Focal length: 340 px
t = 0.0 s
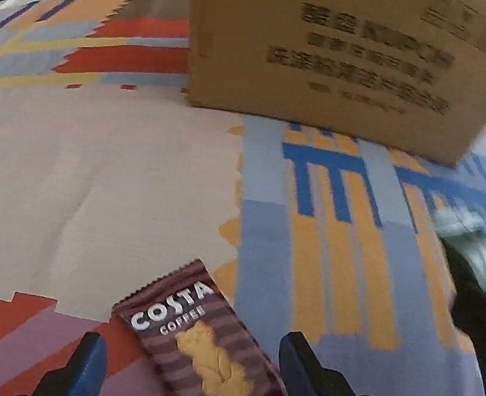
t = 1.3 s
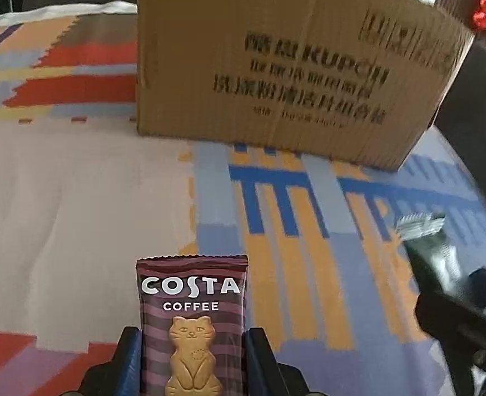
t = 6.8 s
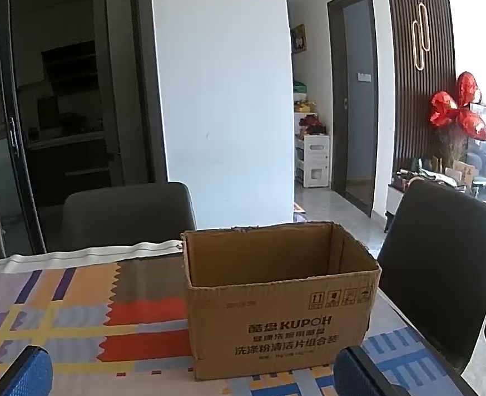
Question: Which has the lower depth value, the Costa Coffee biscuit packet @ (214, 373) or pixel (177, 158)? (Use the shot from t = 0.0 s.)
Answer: the Costa Coffee biscuit packet @ (214, 373)

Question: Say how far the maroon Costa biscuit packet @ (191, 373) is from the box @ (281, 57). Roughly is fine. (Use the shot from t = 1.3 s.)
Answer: ~191 mm

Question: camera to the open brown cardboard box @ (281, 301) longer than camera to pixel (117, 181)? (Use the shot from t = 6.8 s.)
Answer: no

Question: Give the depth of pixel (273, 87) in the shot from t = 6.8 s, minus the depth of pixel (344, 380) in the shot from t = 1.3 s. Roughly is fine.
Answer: 1364 mm

